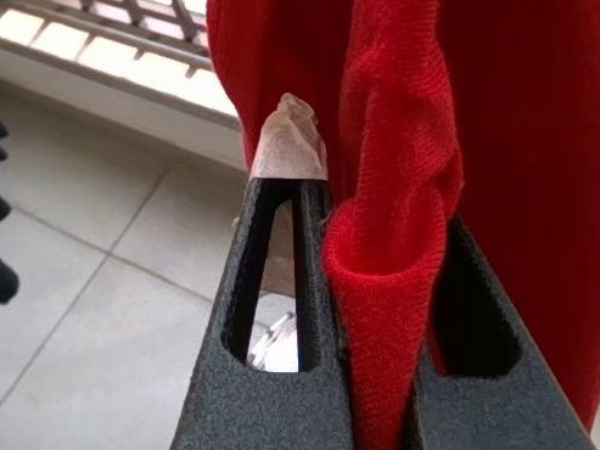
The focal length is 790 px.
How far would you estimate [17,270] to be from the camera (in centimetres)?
165.2

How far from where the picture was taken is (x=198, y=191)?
5.465ft

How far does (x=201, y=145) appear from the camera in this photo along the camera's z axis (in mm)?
1570

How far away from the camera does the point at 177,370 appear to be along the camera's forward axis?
1.455 metres

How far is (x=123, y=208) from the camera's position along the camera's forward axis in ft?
5.524

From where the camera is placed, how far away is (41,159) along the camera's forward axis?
1.802m

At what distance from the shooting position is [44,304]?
1.594 meters

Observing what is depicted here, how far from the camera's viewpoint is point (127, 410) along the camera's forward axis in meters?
1.436

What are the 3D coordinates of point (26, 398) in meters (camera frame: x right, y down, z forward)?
(-0.514, 0.321, 1.490)

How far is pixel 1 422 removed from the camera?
4.833 feet

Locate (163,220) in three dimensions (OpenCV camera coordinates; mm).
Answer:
(-286, -12, 1642)
